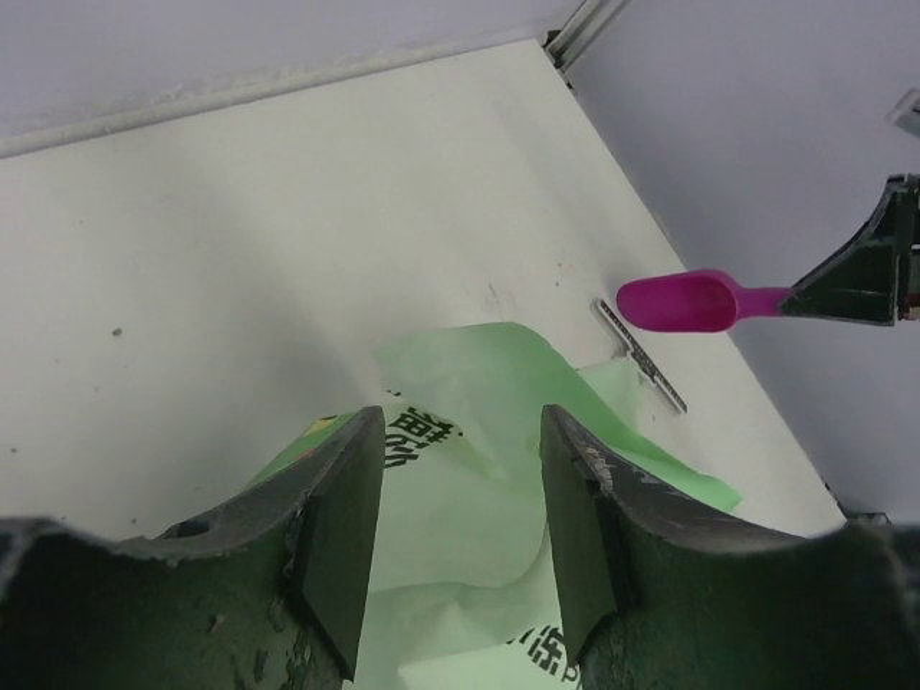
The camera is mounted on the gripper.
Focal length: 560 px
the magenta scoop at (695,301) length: 15.2 cm
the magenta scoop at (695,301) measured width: 5.6 cm
